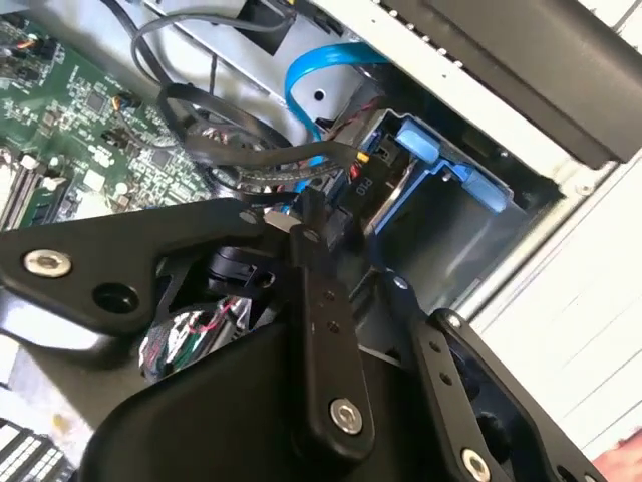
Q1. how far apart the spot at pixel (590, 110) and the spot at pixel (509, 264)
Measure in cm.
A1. ~5.7 cm

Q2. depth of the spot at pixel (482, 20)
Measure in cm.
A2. Somewhere near 12.1 cm.

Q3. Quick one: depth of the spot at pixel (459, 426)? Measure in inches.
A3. The spot at pixel (459, 426) sits about 2.9 in away.

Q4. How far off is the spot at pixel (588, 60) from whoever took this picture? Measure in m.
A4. The depth is 0.124 m.

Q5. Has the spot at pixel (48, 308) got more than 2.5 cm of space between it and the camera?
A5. yes

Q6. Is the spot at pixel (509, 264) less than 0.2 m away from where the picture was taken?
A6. yes

